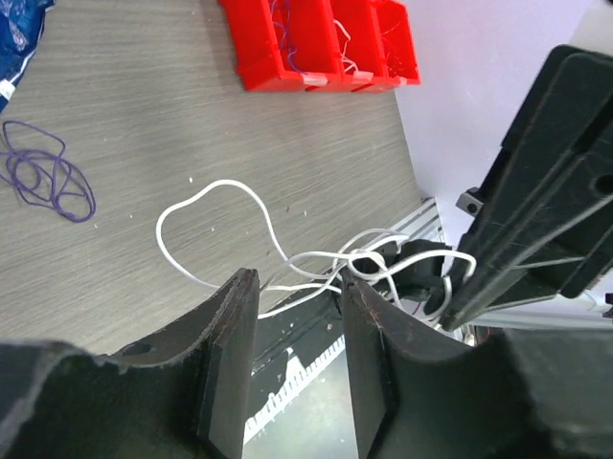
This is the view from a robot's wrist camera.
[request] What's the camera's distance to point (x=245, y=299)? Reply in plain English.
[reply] 11.2 cm from the camera.
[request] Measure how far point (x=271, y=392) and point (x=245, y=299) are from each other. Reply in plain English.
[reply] It's about 41.9 cm.
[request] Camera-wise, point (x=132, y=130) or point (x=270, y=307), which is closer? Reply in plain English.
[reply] Point (x=132, y=130), it seems.
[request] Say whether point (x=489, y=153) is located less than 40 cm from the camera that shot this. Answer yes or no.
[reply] No.
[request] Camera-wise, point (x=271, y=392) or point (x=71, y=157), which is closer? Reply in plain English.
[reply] The closer one is point (x=71, y=157).
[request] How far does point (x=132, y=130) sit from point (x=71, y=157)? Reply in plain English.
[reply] Estimated: 6.7 cm.
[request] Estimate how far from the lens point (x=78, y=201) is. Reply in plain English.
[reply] Roughly 34.4 cm.
